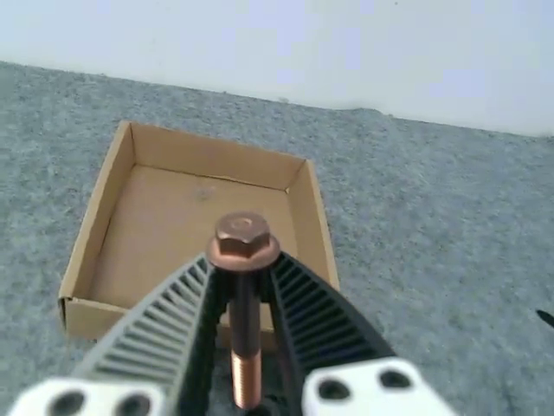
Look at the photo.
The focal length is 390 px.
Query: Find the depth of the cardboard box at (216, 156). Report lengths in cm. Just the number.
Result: 37.0
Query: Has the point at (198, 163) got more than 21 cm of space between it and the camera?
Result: yes
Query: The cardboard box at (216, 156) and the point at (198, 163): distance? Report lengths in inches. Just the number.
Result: 0.8
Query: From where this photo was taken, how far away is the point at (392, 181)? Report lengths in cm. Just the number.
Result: 45.6
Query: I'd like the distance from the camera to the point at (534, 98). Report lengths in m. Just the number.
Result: 0.609
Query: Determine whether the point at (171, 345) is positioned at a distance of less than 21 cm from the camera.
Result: yes
